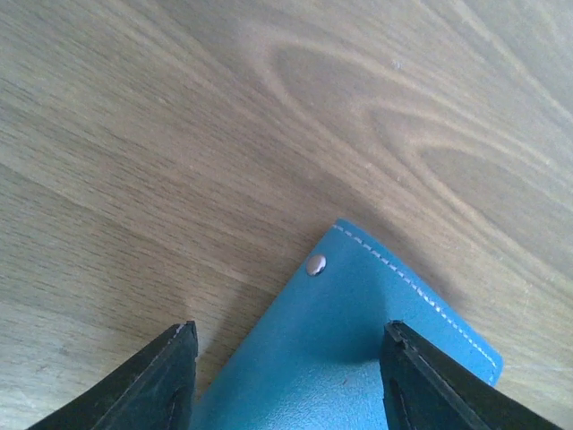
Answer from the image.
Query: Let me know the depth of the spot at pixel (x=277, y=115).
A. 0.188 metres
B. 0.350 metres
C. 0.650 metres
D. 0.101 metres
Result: D
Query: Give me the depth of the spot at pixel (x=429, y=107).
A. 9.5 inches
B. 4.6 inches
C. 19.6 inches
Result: B
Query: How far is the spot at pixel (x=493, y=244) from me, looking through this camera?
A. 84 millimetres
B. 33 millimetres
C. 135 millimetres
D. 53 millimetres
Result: C
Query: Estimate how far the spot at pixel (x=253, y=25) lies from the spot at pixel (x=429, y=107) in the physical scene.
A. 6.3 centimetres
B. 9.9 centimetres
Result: A
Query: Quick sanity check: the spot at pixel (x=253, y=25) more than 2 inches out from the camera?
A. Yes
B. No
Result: A
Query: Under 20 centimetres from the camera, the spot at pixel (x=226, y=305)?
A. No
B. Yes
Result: B
